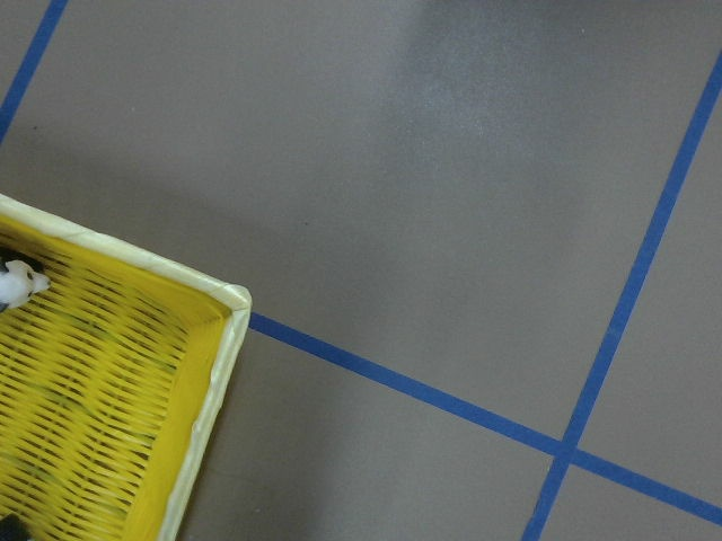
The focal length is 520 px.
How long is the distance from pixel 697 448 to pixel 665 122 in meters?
0.207

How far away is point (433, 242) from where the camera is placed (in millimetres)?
327

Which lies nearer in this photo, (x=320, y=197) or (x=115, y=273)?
(x=115, y=273)

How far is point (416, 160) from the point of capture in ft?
1.080

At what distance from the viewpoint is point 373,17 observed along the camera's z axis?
0.333 m

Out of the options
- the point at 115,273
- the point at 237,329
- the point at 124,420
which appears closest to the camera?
the point at 237,329

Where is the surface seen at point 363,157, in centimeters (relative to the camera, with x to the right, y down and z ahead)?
(0.2, -7.0, 32.9)

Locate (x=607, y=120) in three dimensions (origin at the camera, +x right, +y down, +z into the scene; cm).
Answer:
(15.7, -9.5, 33.2)

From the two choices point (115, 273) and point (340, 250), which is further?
point (340, 250)

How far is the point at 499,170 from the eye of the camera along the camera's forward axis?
330 mm

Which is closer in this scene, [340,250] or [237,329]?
[237,329]

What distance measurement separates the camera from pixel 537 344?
325 mm

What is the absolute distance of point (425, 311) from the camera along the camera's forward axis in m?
0.325

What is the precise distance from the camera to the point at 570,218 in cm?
32.9

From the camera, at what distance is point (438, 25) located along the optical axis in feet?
1.093

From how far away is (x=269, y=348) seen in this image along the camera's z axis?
32.1cm

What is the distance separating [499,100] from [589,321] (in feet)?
0.495

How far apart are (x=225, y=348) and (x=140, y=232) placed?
0.396 ft

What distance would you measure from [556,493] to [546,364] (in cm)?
7.9

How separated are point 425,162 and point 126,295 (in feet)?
0.657

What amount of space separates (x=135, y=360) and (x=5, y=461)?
0.330 ft

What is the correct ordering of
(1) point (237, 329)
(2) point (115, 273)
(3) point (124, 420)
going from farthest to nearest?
(3) point (124, 420) > (2) point (115, 273) > (1) point (237, 329)

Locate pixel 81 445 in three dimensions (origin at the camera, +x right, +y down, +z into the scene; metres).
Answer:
(-0.166, 0.105, 0.307)
